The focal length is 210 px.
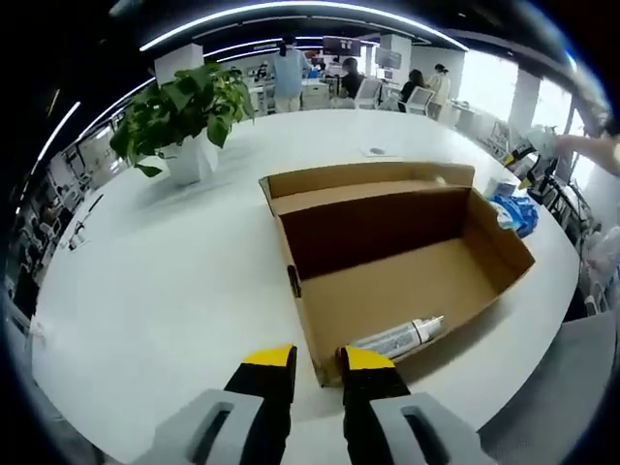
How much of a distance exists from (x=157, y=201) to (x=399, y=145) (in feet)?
2.324

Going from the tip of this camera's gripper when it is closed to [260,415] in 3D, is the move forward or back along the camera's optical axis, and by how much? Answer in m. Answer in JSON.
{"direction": "back", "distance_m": 0.075}

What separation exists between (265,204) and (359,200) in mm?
199

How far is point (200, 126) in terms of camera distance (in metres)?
0.320

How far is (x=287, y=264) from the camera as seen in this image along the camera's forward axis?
161mm

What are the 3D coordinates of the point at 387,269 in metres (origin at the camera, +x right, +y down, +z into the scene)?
(0.089, 0.023, 0.255)

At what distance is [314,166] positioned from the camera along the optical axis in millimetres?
434

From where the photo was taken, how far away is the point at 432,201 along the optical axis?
0.240m

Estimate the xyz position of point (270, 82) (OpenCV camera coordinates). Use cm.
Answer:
(-63.2, -219.3, 191.1)

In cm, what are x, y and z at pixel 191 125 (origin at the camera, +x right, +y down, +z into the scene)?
(-26.2, -25.9, 29.6)

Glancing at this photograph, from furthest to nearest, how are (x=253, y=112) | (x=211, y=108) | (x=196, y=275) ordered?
(x=253, y=112) → (x=211, y=108) → (x=196, y=275)

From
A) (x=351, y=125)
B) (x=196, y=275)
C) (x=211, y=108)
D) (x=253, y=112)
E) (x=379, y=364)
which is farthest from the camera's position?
(x=351, y=125)

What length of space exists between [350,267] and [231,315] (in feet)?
0.525

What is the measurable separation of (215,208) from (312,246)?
0.239m

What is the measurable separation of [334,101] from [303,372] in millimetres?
2909

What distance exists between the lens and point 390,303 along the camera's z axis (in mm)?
225

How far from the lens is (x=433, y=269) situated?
0.829 feet

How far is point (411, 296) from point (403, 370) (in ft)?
0.297

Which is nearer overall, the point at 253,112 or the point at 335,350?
the point at 335,350

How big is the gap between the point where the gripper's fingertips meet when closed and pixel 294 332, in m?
0.097

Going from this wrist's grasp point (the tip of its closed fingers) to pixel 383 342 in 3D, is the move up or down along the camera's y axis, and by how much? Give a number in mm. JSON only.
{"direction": "down", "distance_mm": 34}

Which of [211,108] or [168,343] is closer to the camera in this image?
[168,343]

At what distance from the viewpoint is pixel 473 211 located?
245 mm

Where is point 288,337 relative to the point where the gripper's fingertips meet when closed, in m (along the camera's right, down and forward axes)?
(-0.031, 0.042, 0.082)

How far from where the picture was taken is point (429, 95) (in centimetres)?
191.5

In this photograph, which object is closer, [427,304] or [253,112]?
[427,304]

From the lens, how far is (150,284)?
0.802ft
